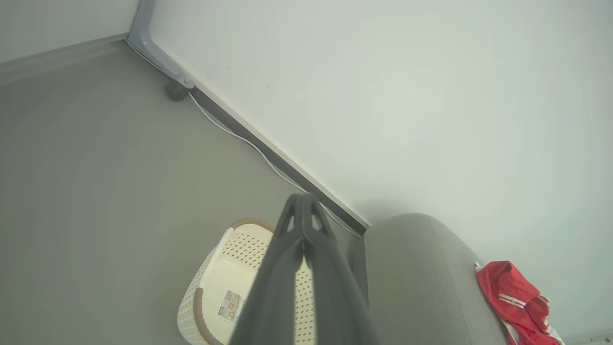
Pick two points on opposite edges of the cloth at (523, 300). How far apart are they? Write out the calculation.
Real size ≈ 10.8 cm
Edge pixels: (497, 314), (540, 293)
Size in pixels = √((540 - 497)² + (314 - 293)²) = 48 px
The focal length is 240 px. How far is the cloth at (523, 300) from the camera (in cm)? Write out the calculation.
Depth = focal length · real size / size in pixels = 240 · 10.8 / 48 = 54.0 cm
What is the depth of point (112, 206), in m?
0.447
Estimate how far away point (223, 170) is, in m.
0.697
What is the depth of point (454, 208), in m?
0.878
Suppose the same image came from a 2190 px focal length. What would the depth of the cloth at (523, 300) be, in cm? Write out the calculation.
Depth = focal length · real size / size in pixels = 2190 · 10.8 / 48 = 492.8 cm
